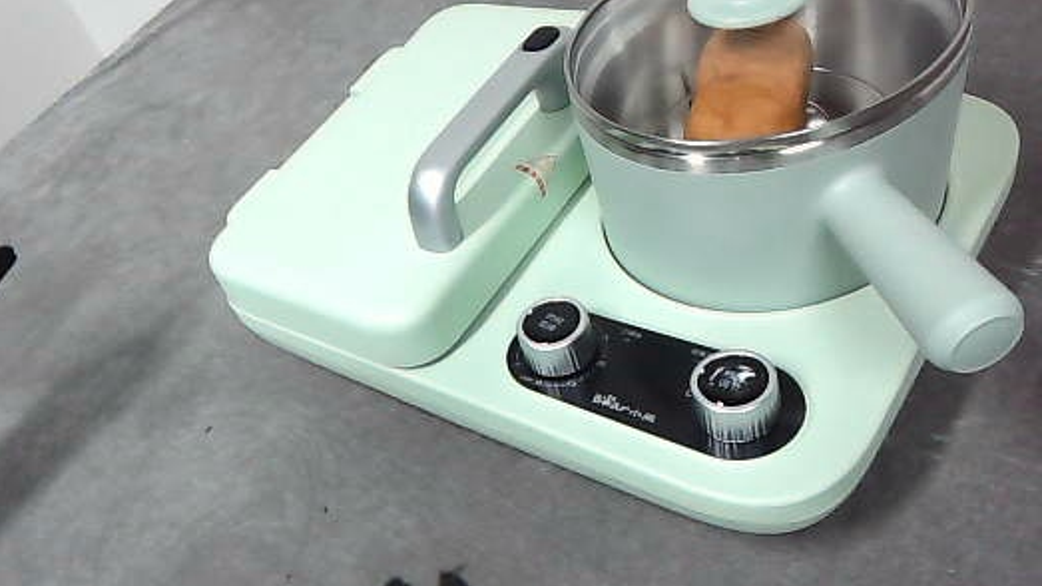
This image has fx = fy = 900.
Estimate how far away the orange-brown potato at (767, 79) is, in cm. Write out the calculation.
Actual size: about 4.4 cm
Opposite edges: (698, 79), (809, 79)
Apparent size = 809 - 698 = 111 px
Depth = focal length * actual size / apparent size = 900 * 4.4 / 111 = 35.7 cm
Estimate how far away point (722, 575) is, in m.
0.384
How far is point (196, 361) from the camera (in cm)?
58.3
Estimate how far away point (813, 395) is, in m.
0.361
